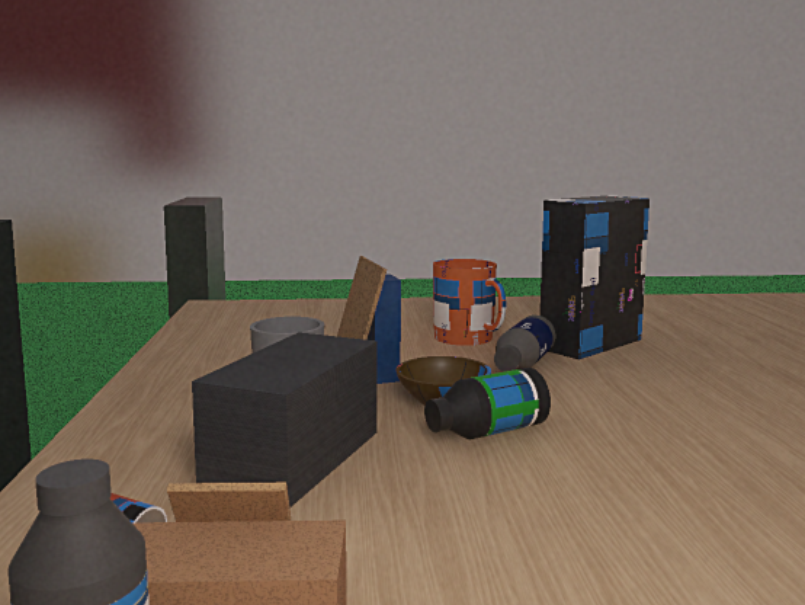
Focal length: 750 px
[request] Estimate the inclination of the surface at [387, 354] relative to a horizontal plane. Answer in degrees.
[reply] 90
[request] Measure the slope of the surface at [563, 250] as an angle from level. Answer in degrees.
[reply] 90
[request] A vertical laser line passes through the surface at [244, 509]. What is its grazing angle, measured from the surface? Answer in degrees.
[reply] 27
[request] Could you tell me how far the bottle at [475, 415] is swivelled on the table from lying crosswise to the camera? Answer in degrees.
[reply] 28
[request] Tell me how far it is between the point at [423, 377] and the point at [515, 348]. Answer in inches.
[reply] 4.7
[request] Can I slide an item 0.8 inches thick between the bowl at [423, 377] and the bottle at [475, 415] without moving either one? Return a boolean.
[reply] False
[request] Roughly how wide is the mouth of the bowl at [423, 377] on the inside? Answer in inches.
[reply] 3.6
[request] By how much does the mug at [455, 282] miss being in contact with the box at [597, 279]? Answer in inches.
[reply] 1.8
